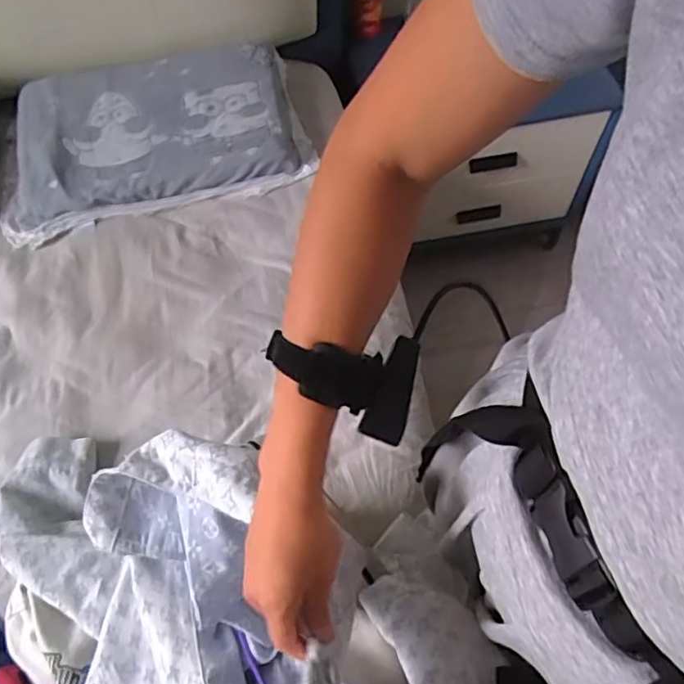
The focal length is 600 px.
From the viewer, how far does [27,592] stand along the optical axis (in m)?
0.66

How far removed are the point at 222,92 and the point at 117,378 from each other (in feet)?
1.91

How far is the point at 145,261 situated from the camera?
1035 millimetres

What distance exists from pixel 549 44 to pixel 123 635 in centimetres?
62.9

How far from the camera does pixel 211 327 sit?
0.97m

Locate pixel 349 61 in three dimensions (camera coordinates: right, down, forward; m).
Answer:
(0.014, -0.629, 1.386)

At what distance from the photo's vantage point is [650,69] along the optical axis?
20.8 centimetres

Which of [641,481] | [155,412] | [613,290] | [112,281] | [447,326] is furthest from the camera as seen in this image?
[447,326]

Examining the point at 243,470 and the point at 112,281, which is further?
the point at 112,281

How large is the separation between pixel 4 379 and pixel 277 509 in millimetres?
727

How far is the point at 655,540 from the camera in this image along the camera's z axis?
0.23 meters

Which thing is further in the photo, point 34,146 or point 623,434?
point 34,146

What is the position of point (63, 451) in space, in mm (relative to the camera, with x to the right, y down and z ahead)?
(-389, 153, 808)

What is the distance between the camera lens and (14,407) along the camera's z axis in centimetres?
87.4

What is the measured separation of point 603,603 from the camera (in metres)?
0.29

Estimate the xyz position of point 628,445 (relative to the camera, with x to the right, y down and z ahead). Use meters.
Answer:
(0.117, 0.043, 0.252)

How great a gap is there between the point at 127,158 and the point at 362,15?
0.61 meters

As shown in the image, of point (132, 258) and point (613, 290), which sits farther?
point (132, 258)

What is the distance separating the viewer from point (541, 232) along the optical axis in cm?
158.2

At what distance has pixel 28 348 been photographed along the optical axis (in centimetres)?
94.9

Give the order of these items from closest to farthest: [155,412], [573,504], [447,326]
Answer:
[573,504], [155,412], [447,326]

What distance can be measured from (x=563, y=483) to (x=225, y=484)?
0.878 feet

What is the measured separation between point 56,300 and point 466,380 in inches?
38.87
